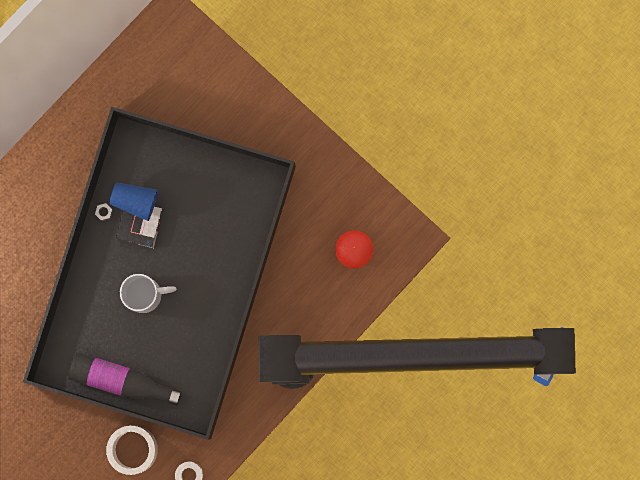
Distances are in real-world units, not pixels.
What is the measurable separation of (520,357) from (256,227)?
724mm

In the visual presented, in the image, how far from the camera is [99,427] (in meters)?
3.422

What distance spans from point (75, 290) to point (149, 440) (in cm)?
35.7

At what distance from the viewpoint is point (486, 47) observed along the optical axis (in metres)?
4.234

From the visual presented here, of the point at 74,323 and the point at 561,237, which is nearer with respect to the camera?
the point at 74,323

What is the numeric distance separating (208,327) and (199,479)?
316 mm

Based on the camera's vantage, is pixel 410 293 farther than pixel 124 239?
Yes

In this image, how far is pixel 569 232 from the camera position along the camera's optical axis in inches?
164.66

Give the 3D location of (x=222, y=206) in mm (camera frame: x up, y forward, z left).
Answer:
(71, 3460, 206)

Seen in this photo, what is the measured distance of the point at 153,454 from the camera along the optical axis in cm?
336.7

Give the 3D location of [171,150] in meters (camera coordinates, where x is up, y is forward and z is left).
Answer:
(0.190, 3.474, 0.315)

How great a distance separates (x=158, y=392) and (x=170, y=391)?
0.025 meters

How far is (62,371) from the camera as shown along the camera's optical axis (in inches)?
135.14

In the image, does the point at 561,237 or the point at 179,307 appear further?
the point at 561,237

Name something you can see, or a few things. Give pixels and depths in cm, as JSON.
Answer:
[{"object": "box", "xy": [139, 228], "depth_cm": 343.1}, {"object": "cup", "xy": [134, 199], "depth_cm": 337.1}]

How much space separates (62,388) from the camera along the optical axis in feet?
11.250

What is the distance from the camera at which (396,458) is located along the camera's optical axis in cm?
413.4

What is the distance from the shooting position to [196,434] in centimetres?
334.2
